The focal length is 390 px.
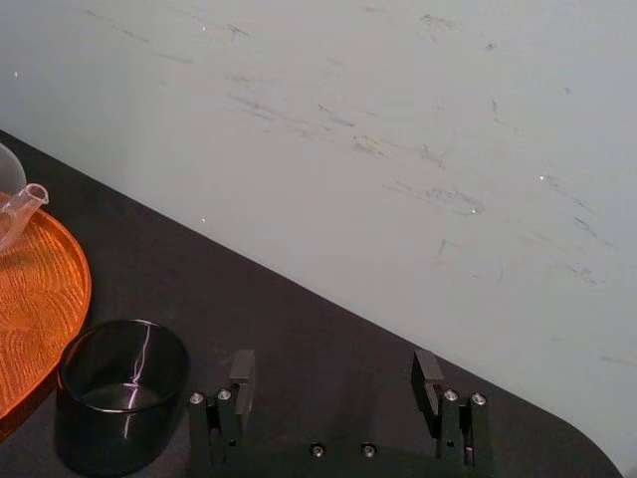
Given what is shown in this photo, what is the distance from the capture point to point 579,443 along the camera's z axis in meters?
0.38

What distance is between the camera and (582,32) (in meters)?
0.29

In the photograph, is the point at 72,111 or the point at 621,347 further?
the point at 72,111

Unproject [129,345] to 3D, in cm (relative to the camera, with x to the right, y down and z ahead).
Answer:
(-12.2, 6.4, 24.9)

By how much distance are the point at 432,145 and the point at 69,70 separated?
41.7cm

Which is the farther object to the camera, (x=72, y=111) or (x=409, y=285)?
(x=72, y=111)

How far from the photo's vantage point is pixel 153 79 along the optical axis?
41.7 cm

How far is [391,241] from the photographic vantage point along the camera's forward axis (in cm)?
39.9

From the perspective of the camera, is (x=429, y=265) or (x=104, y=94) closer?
(x=429, y=265)

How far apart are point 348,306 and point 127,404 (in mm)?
247

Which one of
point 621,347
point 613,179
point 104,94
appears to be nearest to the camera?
point 613,179

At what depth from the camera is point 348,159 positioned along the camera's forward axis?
0.38 metres

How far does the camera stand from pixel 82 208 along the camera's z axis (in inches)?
16.71

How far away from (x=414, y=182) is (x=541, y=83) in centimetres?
12.8

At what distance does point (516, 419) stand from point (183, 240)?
0.39 metres

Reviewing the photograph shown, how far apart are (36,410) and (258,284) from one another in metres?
0.22

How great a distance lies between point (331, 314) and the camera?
0.42 metres

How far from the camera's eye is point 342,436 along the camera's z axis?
0.949 ft

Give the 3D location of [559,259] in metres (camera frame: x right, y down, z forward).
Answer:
(0.218, 0.013, 0.355)

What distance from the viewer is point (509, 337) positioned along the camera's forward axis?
0.40 meters

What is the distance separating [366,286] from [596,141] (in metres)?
0.24

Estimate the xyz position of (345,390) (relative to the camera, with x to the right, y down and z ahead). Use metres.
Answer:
(0.021, 0.123, 0.330)

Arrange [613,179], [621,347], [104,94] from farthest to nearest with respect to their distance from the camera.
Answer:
[104,94] > [621,347] > [613,179]
